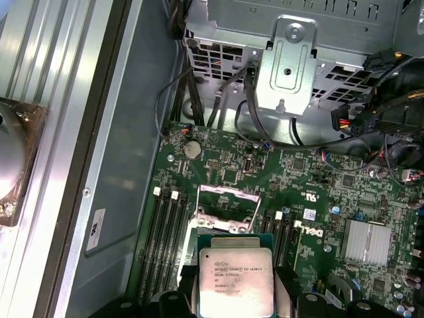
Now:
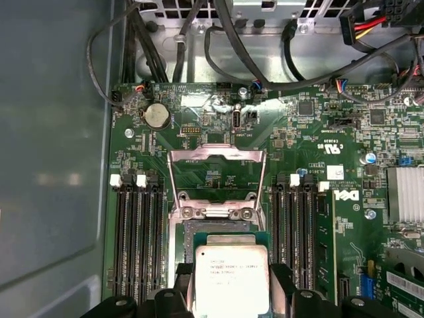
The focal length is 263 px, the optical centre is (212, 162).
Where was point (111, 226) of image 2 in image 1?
[147, 220]
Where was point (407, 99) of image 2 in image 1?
[372, 172]
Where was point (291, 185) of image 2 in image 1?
[276, 218]
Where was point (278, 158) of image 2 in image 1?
[271, 196]
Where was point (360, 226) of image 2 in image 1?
[318, 255]
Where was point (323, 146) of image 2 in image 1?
[305, 194]
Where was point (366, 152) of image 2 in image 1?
[334, 204]
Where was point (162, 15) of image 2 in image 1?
[209, 75]
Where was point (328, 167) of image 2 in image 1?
[306, 209]
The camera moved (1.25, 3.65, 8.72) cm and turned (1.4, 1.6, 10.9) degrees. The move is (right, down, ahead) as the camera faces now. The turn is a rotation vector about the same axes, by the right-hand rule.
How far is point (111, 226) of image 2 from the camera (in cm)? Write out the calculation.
Same point in image 1: (147, 220)
Lens distortion: small
With the camera's turn undone = (147, 220) rotated by (-1.4, -1.6, -10.9) degrees = (152, 239)
Shift in x = 152 − 111 = 41 px
Pixels from centre = 152 − 212 = -60 px
Depth = (focal length × move right − pixels from centre × move ahead) ÷ shift = (263 × 1.25 − (-60) × 8.72) ÷ 41 = (328.75 − (-523.2)) ÷ 41 = 851.95 ÷ 41 = 20.8 cm
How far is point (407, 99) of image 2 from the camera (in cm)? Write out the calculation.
Same point in image 1: (372, 172)
Lens distortion: small
With the camera's turn undone = (372, 172) rotated by (-1.4, -1.6, -10.9) degrees = (362, 149)
Shift in y = 149 − 99 = 50 px
Pixels from centre = 149 − 162 = -13 px
Depth = (focal length × move down − pixels from centre × move ahead) ÷ shift = (263 × 3.65 − (-13) × 8.72) ÷ 50 = (959.95 − (-113.36)) ÷ 50 = 1073.31 ÷ 50 = 21.5 cm
